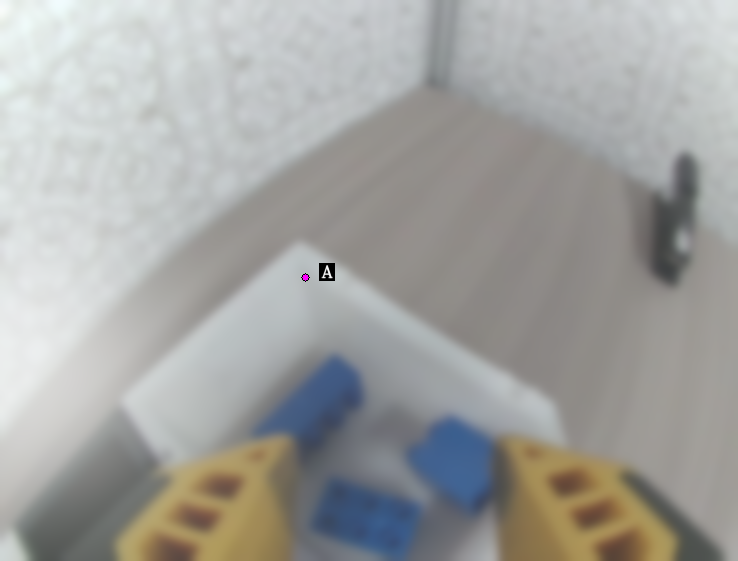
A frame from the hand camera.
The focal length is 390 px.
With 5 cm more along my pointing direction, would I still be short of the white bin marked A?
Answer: Yes
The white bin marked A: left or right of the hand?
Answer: left
